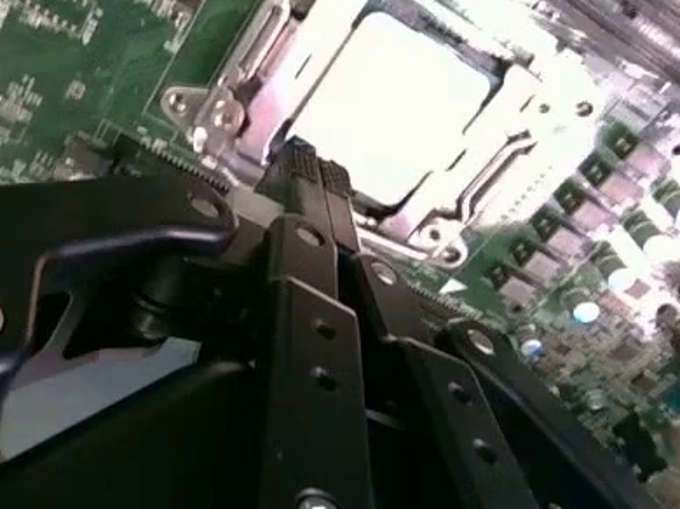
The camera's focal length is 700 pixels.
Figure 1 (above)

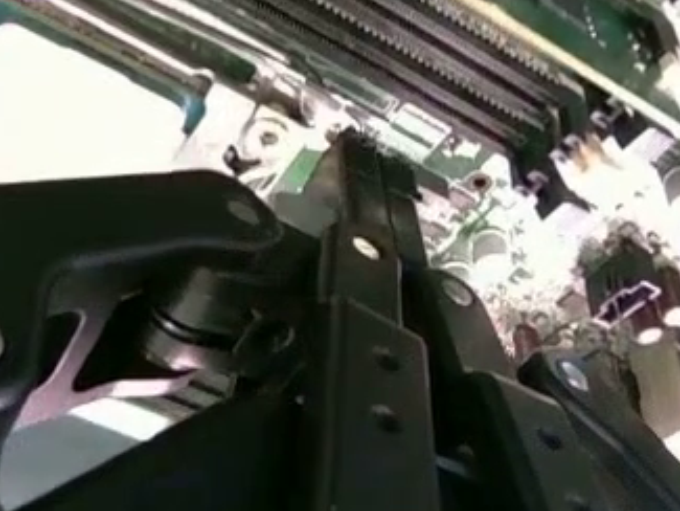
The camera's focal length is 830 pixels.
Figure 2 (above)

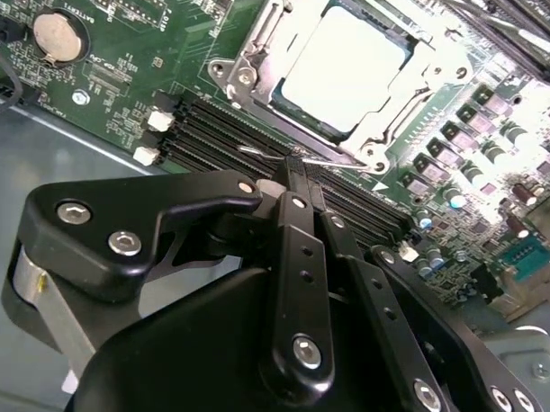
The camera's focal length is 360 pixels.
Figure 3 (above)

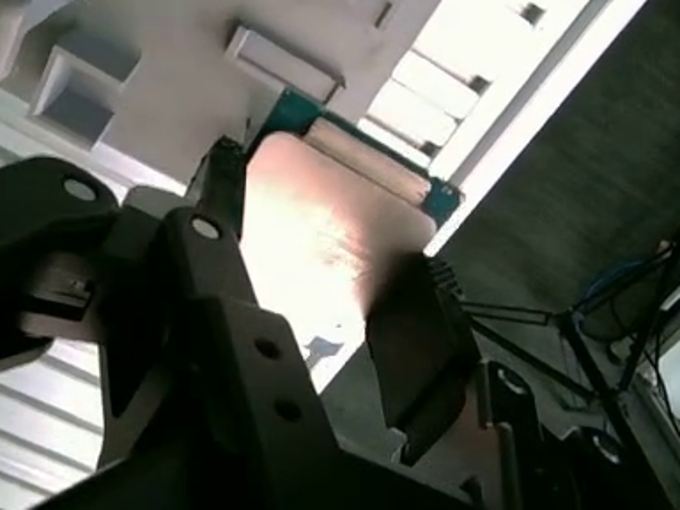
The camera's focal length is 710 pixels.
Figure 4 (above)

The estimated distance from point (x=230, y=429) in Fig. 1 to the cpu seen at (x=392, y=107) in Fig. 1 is 0.121 metres.
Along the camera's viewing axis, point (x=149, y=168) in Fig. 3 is 0.188 metres out.
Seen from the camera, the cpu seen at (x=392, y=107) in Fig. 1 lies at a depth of 0.180 metres.
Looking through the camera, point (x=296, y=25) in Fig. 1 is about 0.169 metres away.
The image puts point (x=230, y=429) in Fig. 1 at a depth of 0.078 metres.
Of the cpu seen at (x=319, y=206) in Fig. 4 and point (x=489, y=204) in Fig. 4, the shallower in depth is the cpu seen at (x=319, y=206) in Fig. 4.
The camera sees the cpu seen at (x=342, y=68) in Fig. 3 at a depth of 0.152 metres.
